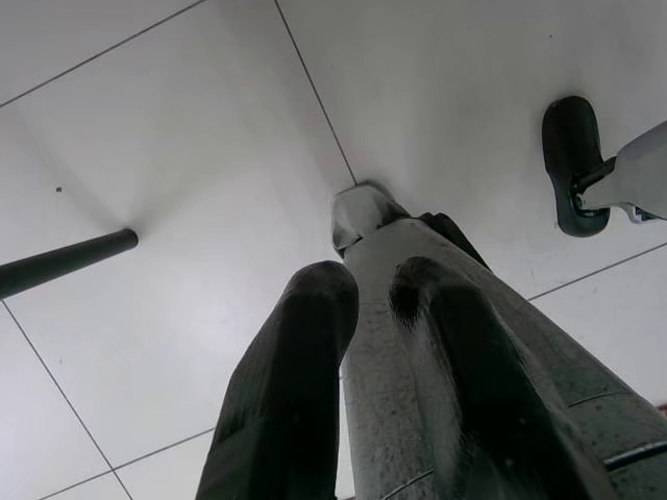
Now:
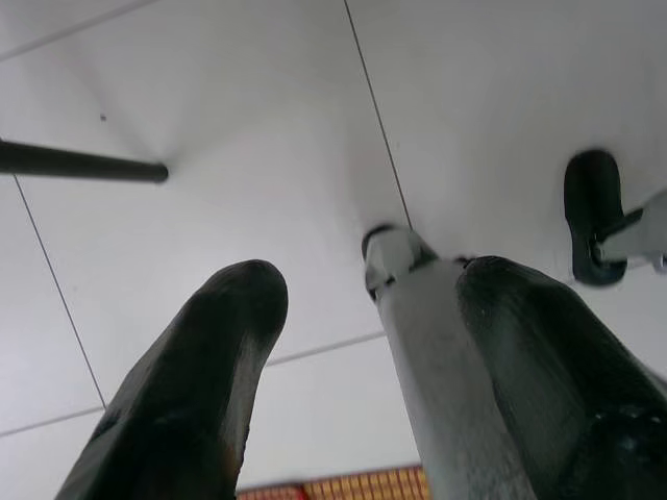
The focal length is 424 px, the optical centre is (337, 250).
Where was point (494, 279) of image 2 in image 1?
on the gripper
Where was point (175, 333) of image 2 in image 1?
on the gripper
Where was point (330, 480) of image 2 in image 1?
out of view
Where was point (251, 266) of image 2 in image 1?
on the gripper
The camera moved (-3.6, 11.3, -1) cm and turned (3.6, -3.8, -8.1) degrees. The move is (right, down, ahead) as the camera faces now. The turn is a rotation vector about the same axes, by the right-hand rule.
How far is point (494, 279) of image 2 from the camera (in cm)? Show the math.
Same point in image 1: it moves with the camera, so can't triangulate
Estimated depth ~ 8.5 cm
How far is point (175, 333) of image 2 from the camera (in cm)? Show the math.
Same point in image 1: it moves with the camera, so can't triangulate
Estimated depth ~ 6.9 cm
